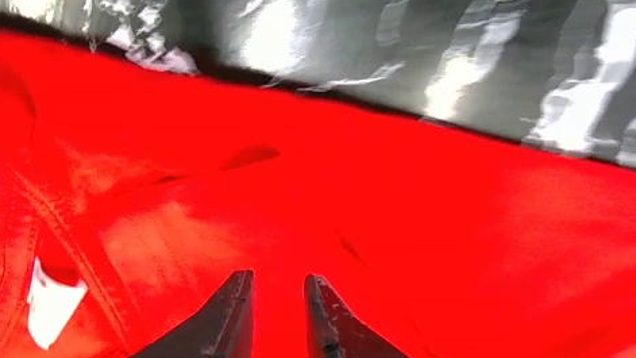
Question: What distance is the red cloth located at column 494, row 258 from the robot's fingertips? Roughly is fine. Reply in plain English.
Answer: Distance from the fingertips to the red cloth located at column 494, row 258: 13 cm.

